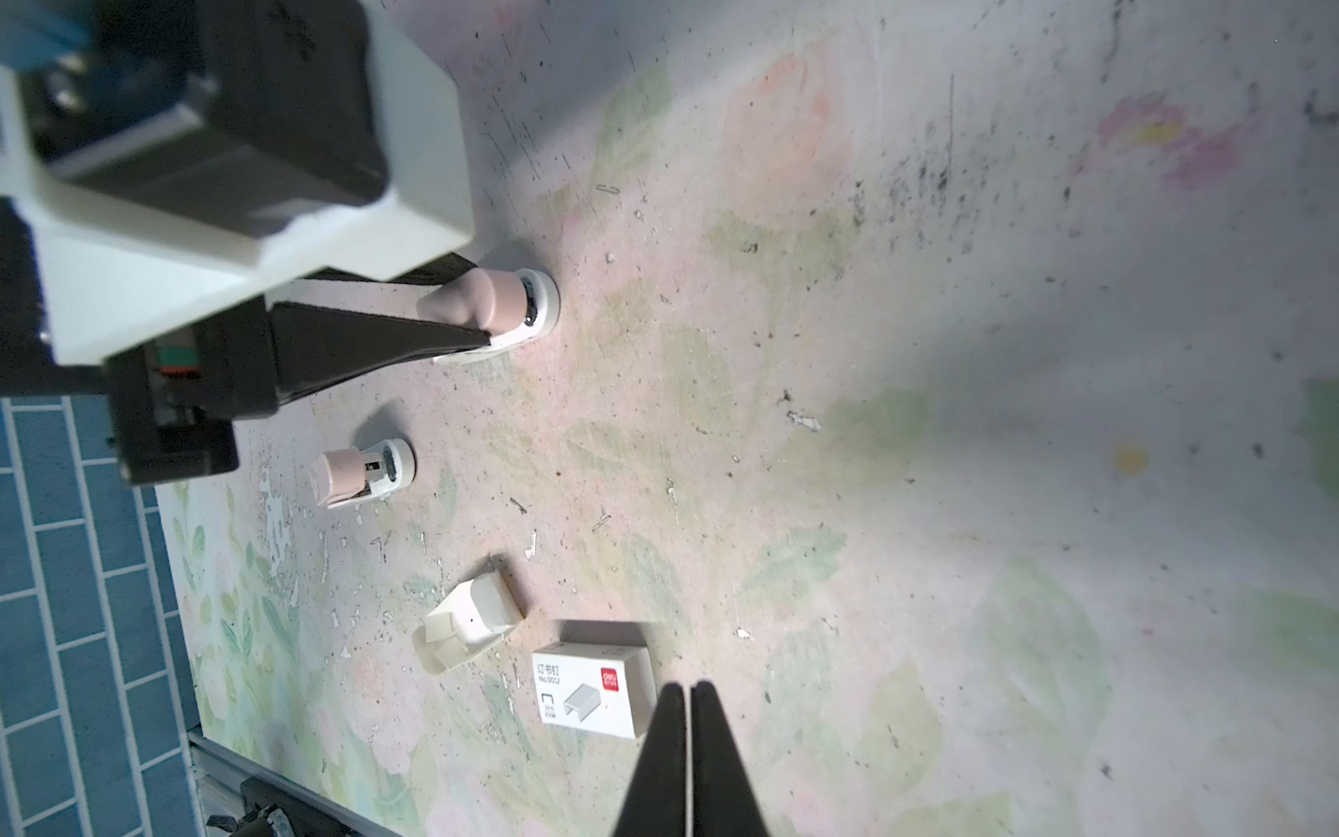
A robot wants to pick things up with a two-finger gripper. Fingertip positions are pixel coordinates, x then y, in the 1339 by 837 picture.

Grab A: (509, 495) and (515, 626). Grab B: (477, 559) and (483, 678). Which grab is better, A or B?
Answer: B

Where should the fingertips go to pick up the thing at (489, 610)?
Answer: [[456, 568], [501, 670]]

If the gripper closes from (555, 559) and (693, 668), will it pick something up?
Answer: No

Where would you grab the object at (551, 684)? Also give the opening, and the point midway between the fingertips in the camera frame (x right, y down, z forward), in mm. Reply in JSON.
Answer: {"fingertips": [[591, 583], [610, 762]], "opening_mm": 77, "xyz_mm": [-35, 98, 208]}

